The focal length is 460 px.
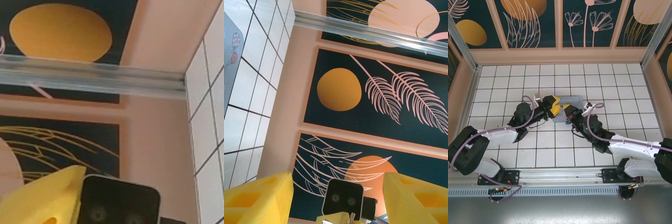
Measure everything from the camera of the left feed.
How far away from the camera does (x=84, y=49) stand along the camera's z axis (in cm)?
83.7

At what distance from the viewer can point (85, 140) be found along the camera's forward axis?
828mm

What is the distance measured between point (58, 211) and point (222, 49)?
57.4cm

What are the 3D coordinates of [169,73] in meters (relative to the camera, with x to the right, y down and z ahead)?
(0.112, -0.075, 0.894)

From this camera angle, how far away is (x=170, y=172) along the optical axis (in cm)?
81.4

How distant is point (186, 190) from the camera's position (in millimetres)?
765

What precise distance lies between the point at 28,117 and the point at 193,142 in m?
0.300

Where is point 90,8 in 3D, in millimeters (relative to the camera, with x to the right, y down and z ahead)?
(-35, -167, 747)

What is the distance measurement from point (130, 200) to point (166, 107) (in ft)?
2.198

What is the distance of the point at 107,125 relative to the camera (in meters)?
0.849

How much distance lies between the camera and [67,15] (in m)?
0.763

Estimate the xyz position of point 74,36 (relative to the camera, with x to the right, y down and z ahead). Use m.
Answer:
(-0.066, -0.132, 0.806)

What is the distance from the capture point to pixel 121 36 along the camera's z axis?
2.640 ft

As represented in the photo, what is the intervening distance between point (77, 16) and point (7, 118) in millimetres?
223

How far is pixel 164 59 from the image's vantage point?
860mm

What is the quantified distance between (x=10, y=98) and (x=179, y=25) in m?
0.331

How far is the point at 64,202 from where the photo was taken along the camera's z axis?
4.87 inches

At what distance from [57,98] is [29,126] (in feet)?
0.256
